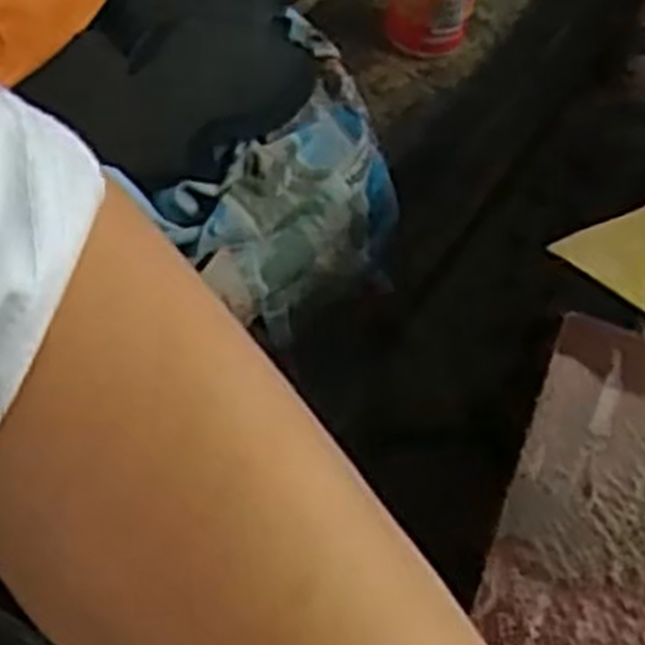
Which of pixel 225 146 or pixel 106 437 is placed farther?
pixel 225 146

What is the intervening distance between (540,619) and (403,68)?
581 millimetres

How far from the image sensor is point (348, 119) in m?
0.595

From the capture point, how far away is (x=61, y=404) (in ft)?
0.734

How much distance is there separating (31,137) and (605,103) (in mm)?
653

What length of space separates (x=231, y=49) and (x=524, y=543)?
15.33 inches

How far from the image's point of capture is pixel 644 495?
28.8cm

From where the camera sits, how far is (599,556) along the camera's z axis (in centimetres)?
27.7

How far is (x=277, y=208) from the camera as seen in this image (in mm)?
548

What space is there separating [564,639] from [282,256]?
328 mm

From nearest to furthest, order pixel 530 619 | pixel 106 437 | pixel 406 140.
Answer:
pixel 106 437 → pixel 530 619 → pixel 406 140

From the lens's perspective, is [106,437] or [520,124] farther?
[520,124]

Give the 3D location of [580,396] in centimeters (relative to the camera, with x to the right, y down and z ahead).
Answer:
(7.0, 2.0, 30.1)

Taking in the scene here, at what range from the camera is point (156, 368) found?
21.7 cm

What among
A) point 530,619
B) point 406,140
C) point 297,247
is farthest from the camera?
point 406,140

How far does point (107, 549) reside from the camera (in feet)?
0.726

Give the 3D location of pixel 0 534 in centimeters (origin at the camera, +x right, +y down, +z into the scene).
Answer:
(-7.0, 4.6, 23.7)

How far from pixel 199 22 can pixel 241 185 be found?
0.353 feet

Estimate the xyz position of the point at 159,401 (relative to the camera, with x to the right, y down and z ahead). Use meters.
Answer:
(-0.032, 0.016, 0.215)

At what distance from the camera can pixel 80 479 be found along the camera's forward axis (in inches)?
8.85

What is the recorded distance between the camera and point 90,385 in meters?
0.220

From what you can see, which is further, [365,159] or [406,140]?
[406,140]
